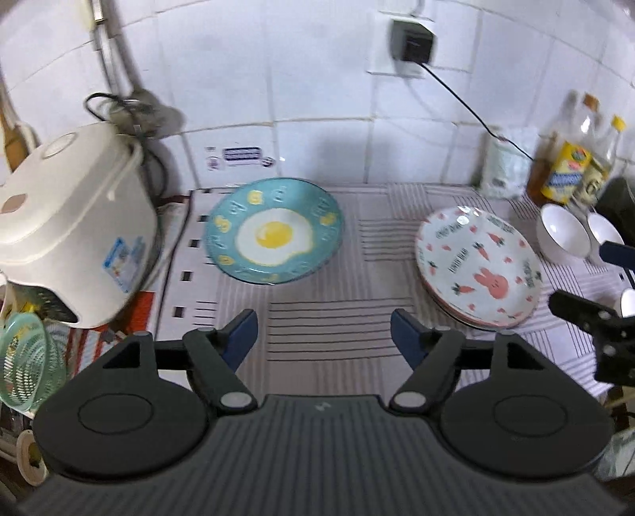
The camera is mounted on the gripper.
Please tell me the depth of the cream rice cooker seen at column 75, row 226 as seen from the camera.
Answer:
Approx. 23.8 cm
Which one is more in the foreground, pixel column 395, row 200 or the pink bunny seen at column 497, row 285?
Answer:
The pink bunny seen at column 497, row 285
Hey, which is nearer the camera, pixel column 259, row 68 or pixel column 433, row 223?
Answer:
Pixel column 259, row 68
In three-dimensional space, how far apart are the pink bunny seen at column 497, row 285 and the cream rice cooker seen at column 75, row 226?
Answer:
Approx. 53.0 cm
